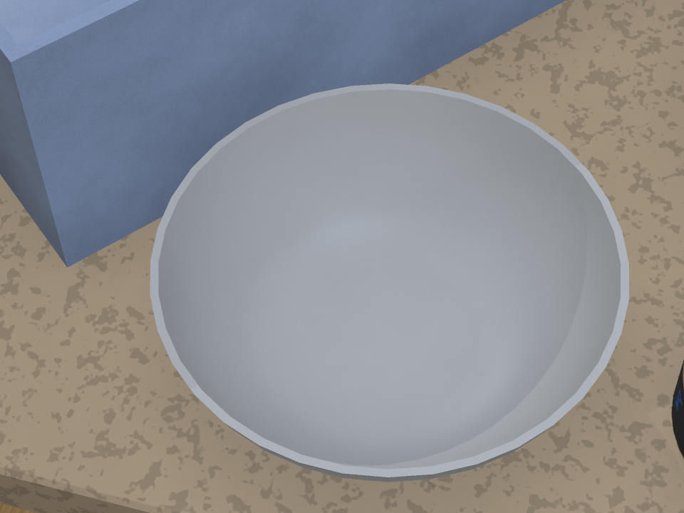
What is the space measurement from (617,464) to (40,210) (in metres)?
0.24

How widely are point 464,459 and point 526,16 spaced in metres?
0.25

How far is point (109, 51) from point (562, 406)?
0.20 metres

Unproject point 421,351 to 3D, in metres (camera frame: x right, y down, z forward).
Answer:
(0.030, 0.036, 0.602)

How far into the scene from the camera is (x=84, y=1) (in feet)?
2.34

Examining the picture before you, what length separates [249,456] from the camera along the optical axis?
0.58m

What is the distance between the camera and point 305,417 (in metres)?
0.58

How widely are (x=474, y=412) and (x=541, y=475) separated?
0.03 metres

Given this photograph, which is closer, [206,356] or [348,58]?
[206,356]

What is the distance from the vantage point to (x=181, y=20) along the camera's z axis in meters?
0.57

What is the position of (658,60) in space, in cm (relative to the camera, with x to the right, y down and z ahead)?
(13.8, -8.5, 69.1)

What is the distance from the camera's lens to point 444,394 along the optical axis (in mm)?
591

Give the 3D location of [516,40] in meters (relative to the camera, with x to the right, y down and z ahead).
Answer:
(0.077, -0.095, 0.699)

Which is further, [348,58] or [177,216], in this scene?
[348,58]

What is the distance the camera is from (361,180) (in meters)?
0.63

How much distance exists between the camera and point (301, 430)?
573 mm

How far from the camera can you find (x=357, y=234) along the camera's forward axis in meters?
0.63

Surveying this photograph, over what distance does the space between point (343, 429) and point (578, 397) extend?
9.3 centimetres

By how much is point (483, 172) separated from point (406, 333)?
0.07 metres

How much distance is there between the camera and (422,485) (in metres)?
0.57
